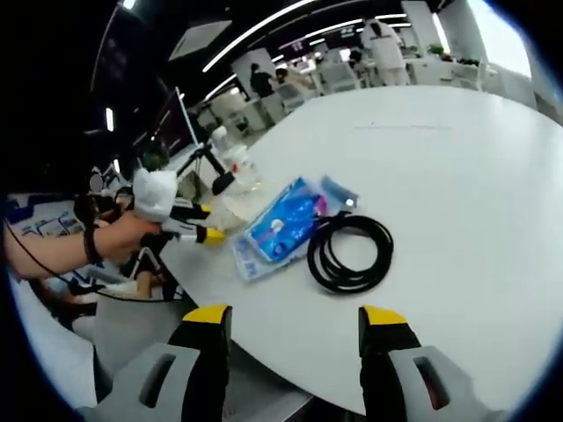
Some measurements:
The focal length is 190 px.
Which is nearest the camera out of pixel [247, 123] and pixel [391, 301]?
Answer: pixel [391, 301]
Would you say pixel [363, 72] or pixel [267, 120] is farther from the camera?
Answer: pixel [267, 120]
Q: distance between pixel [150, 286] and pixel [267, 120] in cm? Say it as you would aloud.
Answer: three hundred eighty-three centimetres
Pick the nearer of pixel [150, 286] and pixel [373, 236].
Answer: pixel [373, 236]
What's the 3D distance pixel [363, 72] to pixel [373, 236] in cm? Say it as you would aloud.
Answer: three hundred twenty-six centimetres
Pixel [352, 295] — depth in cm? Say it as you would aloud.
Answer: nineteen centimetres
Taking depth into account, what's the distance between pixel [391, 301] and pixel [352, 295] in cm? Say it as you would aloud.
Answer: five centimetres
